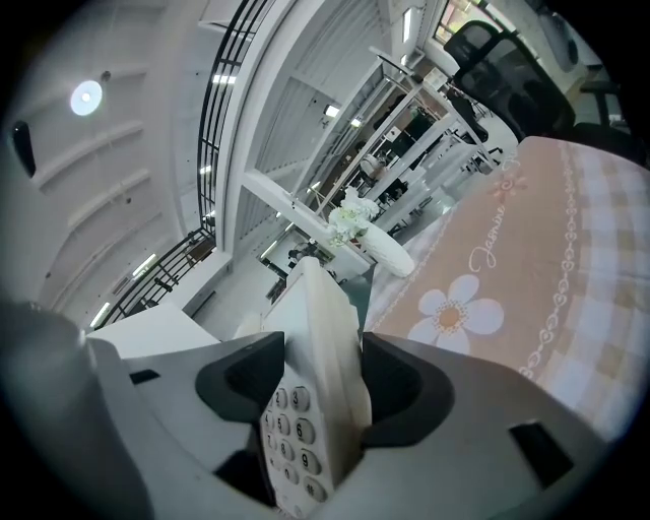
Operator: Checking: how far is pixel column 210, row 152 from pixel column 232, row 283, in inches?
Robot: 145.2
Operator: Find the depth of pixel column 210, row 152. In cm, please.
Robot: 210.2
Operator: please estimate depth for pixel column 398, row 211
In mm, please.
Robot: 1759
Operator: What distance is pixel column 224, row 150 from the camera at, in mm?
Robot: 1612
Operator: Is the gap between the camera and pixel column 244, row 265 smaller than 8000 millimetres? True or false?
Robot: true
